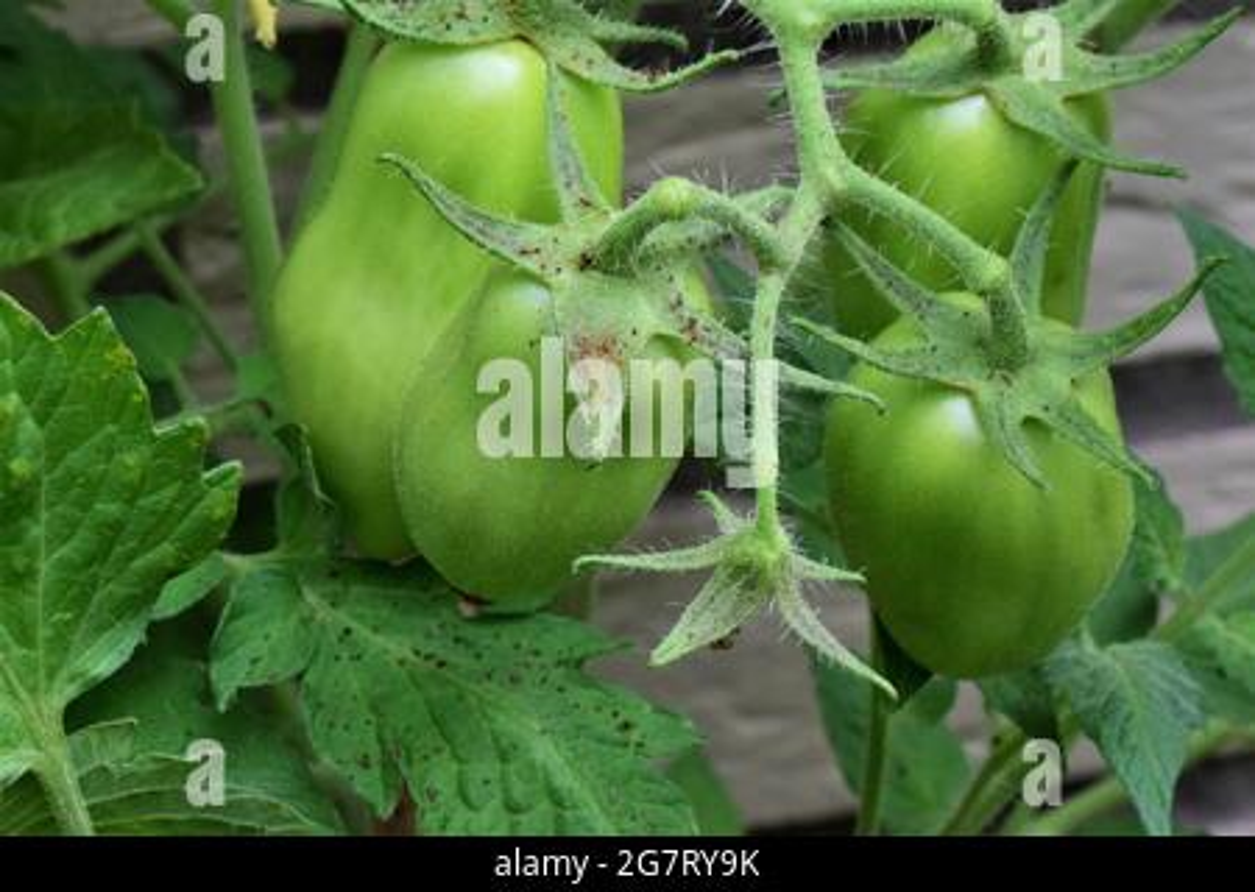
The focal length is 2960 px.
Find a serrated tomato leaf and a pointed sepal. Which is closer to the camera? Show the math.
Serrated tomato leaf: pixel (453, 701), depth: about 40.9 cm
Pointed sepal: pixel (489, 227), depth: about 36.8 cm
Comparison: 36.8 < 40.9
Closer to the camera: pointed sepal
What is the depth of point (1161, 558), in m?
0.478
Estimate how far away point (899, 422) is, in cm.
39.1
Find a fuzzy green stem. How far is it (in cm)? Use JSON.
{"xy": [874, 751], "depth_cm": 46.4}
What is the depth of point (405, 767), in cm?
40.3
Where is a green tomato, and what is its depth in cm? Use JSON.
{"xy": [411, 249], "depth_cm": 39.4}
